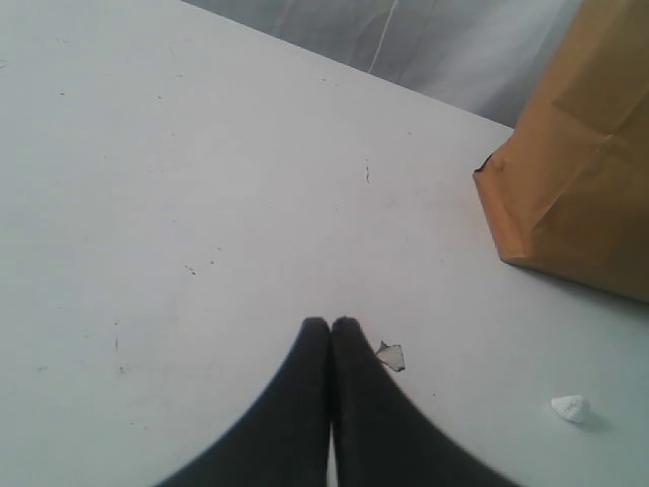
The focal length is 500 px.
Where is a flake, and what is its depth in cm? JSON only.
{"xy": [391, 355], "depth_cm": 32.1}
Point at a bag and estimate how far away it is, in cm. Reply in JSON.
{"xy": [577, 152], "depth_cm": 38.1}
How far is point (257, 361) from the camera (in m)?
0.28
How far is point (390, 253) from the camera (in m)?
0.40
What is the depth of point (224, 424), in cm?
24.7
